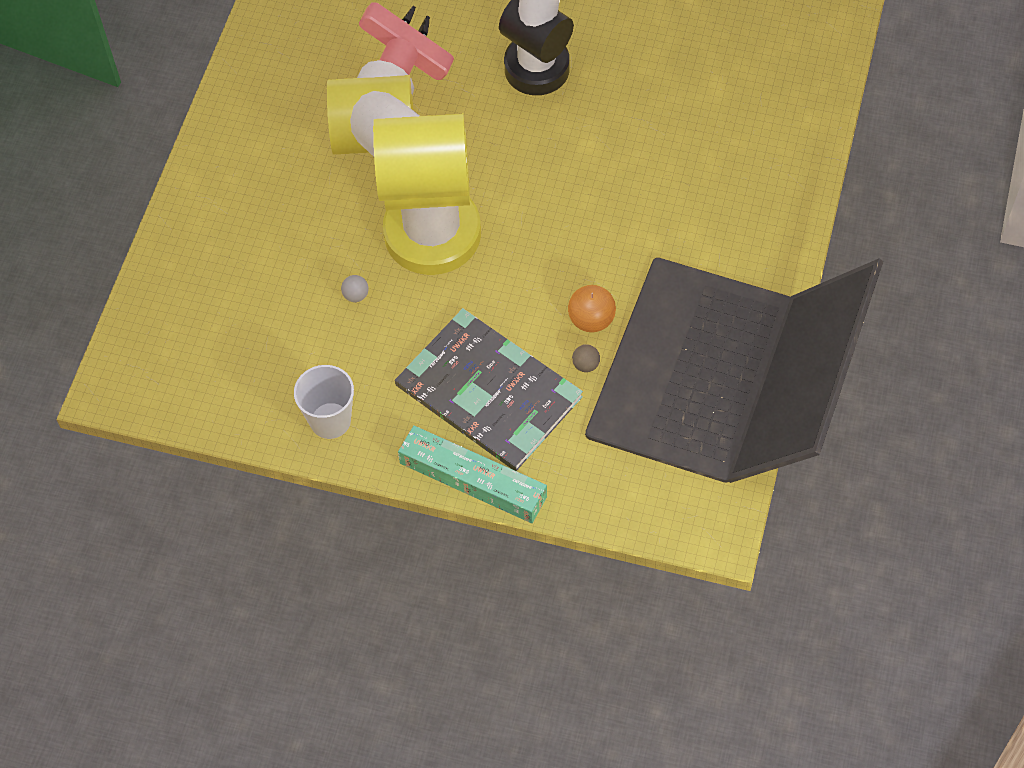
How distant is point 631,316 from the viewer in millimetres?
2811

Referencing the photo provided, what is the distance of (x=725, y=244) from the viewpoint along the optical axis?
2.879 meters

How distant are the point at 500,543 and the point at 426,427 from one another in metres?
0.764

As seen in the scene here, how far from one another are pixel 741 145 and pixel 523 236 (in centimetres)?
36.8

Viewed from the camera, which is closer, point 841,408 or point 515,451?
point 515,451

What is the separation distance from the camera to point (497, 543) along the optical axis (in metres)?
3.469

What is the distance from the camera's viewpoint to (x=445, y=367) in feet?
9.093

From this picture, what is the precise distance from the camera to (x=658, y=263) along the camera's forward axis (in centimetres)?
285.2

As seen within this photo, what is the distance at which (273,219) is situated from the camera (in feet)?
9.578

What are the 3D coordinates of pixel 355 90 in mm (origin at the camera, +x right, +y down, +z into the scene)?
(-224, -420, 2796)

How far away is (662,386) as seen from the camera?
2.754 m

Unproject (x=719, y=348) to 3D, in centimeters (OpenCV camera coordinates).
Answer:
(29.6, -5.1, 278.1)

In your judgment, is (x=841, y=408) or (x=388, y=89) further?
(x=841, y=408)

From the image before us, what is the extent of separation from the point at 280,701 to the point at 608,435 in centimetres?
94.1

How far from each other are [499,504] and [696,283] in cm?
45.3

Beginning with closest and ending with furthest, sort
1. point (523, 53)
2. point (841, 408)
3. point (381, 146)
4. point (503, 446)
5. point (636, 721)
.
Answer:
point (381, 146) < point (503, 446) < point (523, 53) < point (636, 721) < point (841, 408)

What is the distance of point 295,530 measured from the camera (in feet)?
11.451
